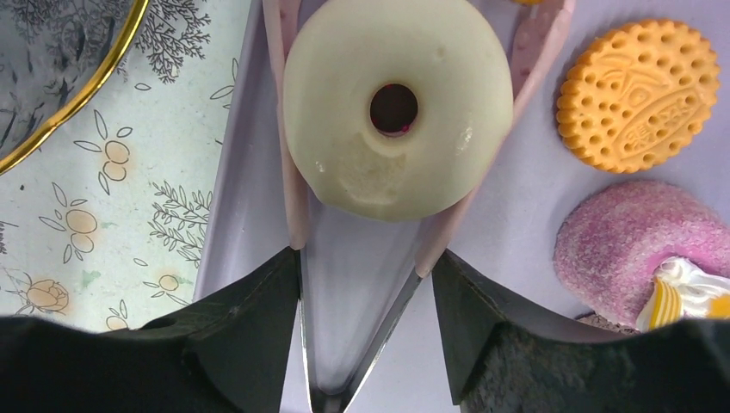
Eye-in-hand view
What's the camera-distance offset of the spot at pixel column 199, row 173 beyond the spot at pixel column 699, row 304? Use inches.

1.1

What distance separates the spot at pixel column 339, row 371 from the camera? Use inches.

6.8

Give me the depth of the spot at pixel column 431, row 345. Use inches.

6.6

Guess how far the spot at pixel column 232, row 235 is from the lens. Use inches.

5.9

